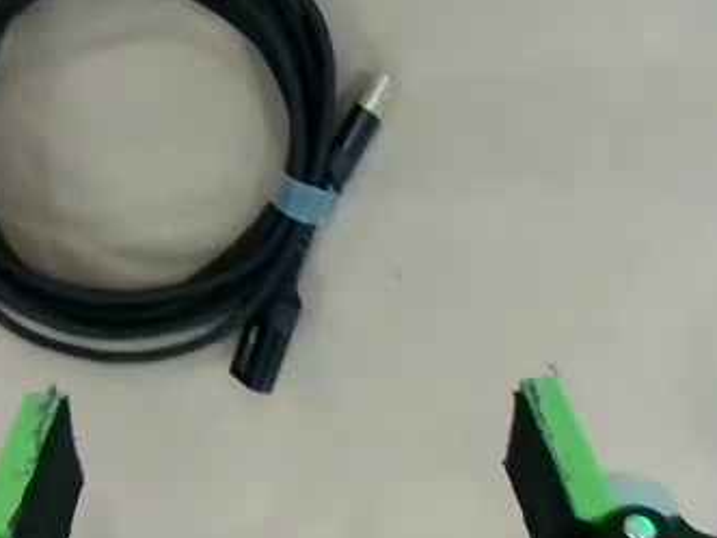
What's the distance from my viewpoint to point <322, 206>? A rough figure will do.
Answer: 23 centimeters
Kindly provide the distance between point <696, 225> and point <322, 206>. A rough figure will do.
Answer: 13 centimeters
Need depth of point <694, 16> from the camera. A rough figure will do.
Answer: 24 centimeters
